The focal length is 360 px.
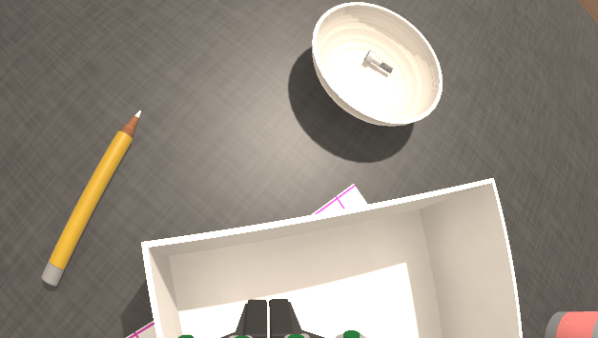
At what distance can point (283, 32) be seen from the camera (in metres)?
0.291

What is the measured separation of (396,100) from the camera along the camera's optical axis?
291mm

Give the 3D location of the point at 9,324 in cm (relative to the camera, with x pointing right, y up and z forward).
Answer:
(-19.9, -10.9, 17.2)

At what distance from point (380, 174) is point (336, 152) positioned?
39 mm

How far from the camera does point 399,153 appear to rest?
0.284m

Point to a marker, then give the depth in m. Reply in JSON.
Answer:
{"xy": [87, 202], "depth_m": 0.202}

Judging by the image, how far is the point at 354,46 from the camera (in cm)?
29.7

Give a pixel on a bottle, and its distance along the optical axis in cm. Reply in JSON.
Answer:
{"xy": [591, 336], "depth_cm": 22.2}

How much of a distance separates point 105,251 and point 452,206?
0.779 ft

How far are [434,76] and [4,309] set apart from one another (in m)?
0.375

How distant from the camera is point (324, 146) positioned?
0.882ft

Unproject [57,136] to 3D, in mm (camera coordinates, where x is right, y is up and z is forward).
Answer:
(-176, 25, 219)

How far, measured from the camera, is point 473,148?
12.13 inches

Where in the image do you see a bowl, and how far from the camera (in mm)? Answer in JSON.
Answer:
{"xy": [369, 81], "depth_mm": 293}

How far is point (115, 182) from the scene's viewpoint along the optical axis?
8.74 inches

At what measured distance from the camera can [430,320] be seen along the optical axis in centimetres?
24.8

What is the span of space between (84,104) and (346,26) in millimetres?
221
